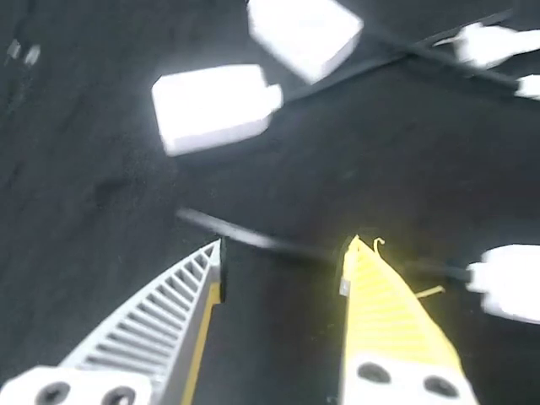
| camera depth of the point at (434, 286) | 0.163 m. |
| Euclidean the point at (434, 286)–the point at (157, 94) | 0.144 m. |
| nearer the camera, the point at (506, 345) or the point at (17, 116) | The point at (506, 345). |
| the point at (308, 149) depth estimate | 0.183 m. |
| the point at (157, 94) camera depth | 0.167 m. |
